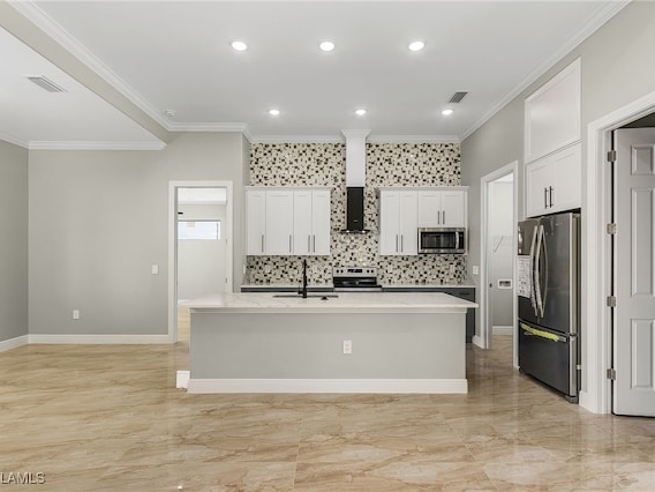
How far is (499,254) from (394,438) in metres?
4.82

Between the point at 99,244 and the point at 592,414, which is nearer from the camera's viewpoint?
the point at 592,414

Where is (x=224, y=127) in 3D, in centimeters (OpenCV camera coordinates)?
(-145, -166, 604)

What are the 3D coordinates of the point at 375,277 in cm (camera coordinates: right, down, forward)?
(74, 49, 663)

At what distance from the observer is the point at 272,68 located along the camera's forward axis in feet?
13.7

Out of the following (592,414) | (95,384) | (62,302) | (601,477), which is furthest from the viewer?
(62,302)

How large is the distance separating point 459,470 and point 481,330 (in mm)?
3554

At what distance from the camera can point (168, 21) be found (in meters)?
3.33

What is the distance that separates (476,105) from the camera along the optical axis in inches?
205

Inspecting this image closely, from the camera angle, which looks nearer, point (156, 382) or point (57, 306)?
point (156, 382)

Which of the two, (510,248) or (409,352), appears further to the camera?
(510,248)

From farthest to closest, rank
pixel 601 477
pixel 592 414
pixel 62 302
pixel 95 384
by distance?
1. pixel 62 302
2. pixel 95 384
3. pixel 592 414
4. pixel 601 477

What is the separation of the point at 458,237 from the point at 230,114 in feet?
11.9

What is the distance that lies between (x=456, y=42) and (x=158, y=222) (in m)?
4.55

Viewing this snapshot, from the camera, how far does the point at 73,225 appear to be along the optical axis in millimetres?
6214

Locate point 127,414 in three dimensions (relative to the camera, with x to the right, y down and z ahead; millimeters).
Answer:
(-1608, 1350, 3470)

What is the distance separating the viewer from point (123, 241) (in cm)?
619

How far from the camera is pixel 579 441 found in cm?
287

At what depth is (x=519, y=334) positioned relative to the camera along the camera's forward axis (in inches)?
177

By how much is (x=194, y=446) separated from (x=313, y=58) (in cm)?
333

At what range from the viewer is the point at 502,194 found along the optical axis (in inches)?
277

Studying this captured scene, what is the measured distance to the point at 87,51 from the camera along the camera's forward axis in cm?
385

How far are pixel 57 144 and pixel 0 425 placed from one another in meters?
4.25
